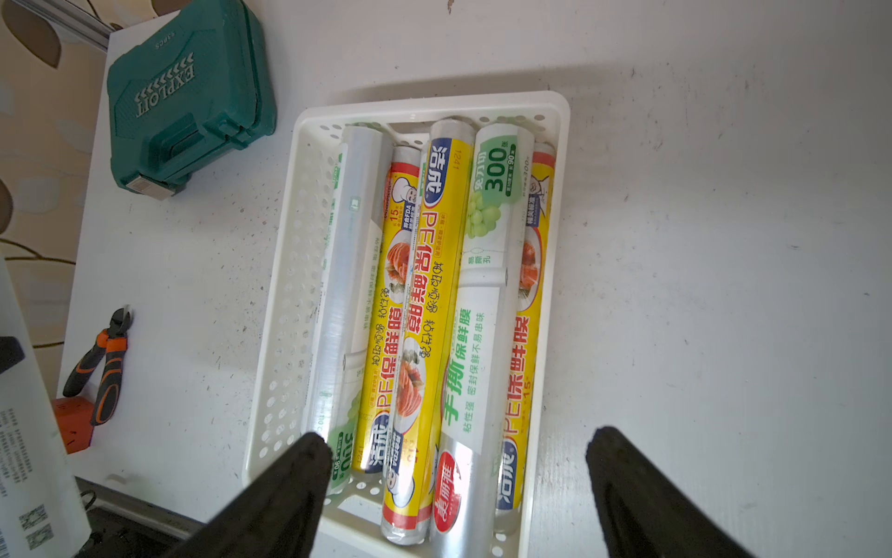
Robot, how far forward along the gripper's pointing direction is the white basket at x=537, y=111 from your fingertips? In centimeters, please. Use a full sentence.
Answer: The along-axis distance from the fingertips to the white basket at x=537, y=111 works out to 20.4 cm.
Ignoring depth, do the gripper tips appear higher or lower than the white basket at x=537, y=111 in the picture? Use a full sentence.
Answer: The gripper tips are lower in the picture.
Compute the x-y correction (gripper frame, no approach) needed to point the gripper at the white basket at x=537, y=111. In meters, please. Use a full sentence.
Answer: The alignment correction needed for the white basket at x=537, y=111 in gripper coordinates is 0.065 m to the right and 0.085 m up.
